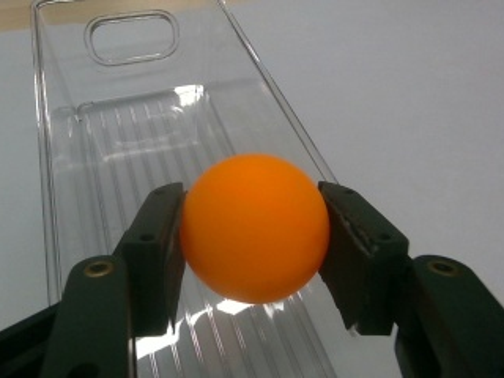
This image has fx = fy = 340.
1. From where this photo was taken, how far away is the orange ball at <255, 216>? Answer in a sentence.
The distance from the camera to the orange ball at <255, 216> is 3 in.
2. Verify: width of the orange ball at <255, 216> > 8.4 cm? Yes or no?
no
